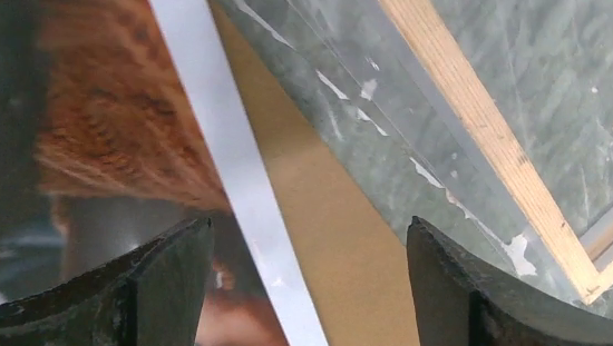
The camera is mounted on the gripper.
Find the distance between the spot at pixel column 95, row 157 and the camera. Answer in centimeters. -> around 16.2cm
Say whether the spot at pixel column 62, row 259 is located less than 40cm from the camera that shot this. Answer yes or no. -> yes
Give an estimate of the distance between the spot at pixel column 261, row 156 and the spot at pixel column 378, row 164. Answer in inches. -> around 2.0in
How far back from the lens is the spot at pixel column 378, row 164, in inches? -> around 8.0in
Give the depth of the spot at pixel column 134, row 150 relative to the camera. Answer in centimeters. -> around 16.5cm
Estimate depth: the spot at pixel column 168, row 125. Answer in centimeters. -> around 16.3cm
